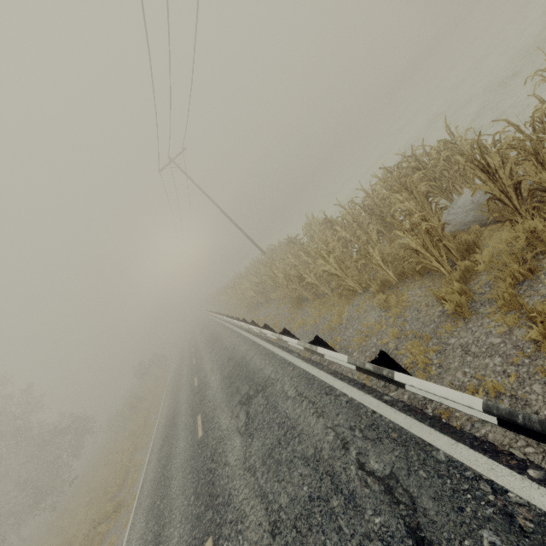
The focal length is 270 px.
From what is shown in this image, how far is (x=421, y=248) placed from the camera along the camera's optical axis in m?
4.78

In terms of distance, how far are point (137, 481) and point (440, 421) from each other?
14030mm

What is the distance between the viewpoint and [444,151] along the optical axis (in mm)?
6398

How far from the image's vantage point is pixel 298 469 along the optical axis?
4516 mm

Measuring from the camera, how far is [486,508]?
2443mm

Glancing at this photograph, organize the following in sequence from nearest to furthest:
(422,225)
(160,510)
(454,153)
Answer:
(422,225), (454,153), (160,510)

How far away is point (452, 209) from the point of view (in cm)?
728

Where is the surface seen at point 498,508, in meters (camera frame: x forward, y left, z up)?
(2.39, -1.97, -2.06)

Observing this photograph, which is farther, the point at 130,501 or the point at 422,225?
the point at 130,501

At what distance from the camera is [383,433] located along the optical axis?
3.79 m

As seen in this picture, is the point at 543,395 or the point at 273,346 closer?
the point at 543,395

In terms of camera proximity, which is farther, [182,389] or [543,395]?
[182,389]

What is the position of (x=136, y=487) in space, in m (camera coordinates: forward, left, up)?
(11.60, 5.78, -9.12)

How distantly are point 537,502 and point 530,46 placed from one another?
17014 mm

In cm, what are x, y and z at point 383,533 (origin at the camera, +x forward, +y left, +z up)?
(291, -118, -278)

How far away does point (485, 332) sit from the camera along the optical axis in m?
3.82

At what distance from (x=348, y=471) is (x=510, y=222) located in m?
4.45

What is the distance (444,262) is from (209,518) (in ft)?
22.3

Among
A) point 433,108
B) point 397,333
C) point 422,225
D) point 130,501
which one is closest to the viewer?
point 422,225

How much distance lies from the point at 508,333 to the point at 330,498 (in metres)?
3.22

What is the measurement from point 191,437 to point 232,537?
5.62m

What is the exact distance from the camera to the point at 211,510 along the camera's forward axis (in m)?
5.61

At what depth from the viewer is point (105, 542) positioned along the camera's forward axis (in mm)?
10188
